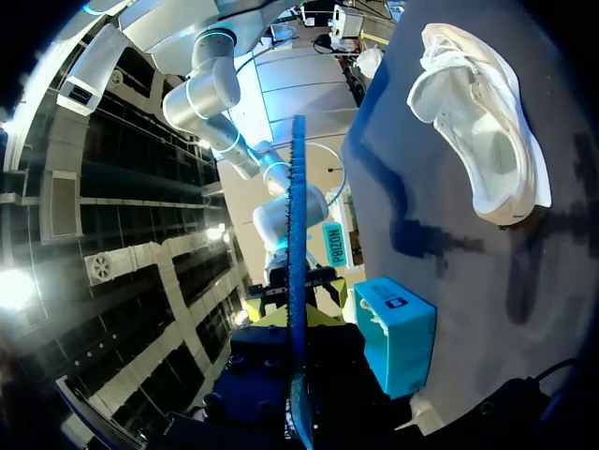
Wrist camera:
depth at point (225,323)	652.4 cm
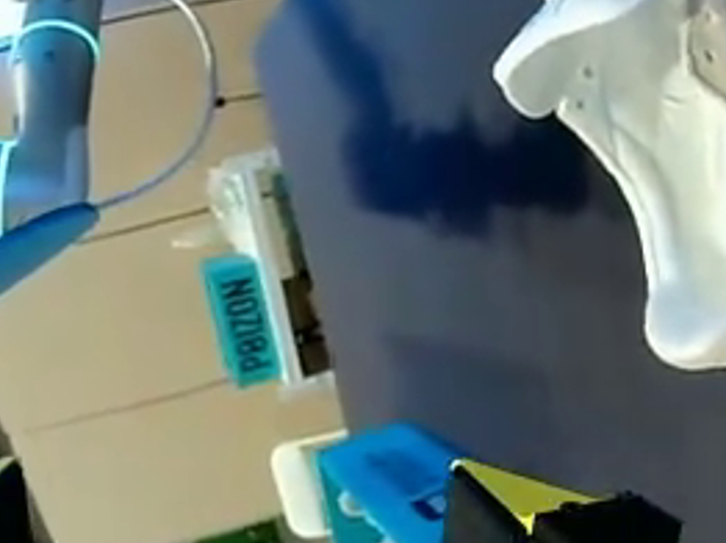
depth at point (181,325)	234.4 cm
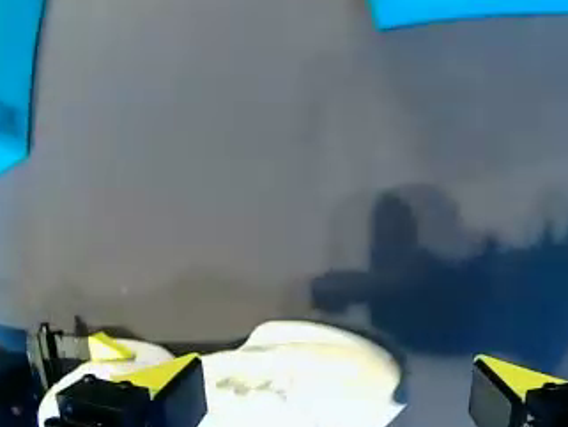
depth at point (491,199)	26.4 cm
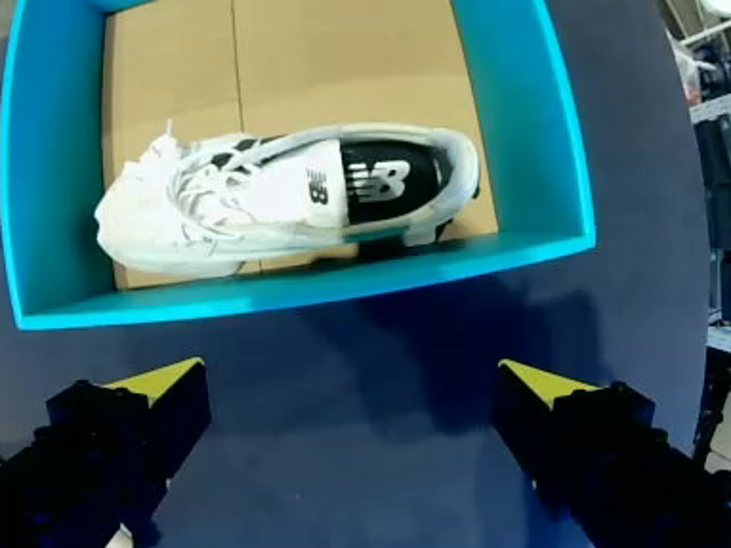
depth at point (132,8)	29.0 cm
